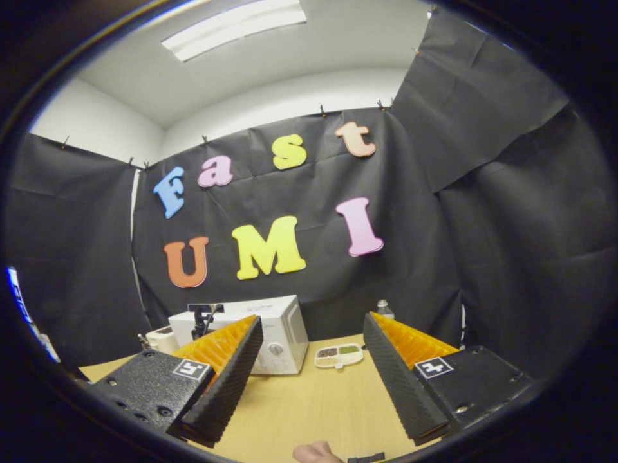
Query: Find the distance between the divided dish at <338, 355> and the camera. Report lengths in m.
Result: About 0.603 meters.
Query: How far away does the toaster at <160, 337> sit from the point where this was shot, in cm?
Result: Estimated at 57.0 centimeters.
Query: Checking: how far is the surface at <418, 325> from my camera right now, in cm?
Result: Approximately 83.6 centimeters.
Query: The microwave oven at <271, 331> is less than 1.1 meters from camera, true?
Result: Yes.
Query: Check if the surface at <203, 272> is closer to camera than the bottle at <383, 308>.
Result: No.
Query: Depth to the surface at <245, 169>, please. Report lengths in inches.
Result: Close to 44.7 inches.
